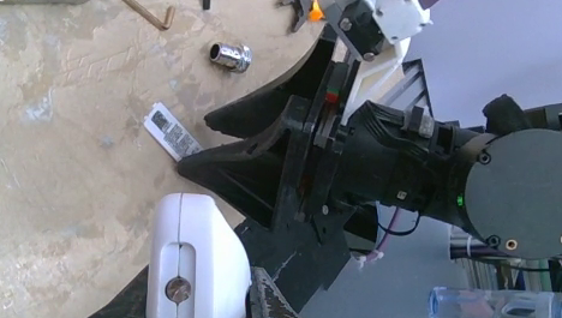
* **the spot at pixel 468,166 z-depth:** 24.0 cm.
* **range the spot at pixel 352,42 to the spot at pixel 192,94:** 16.6 cm.
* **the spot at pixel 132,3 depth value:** 34.3 cm.
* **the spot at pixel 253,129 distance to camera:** 36.9 cm.
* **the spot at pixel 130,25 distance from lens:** 34.3 cm.
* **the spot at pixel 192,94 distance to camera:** 38.6 cm.
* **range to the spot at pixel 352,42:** 25.4 cm.
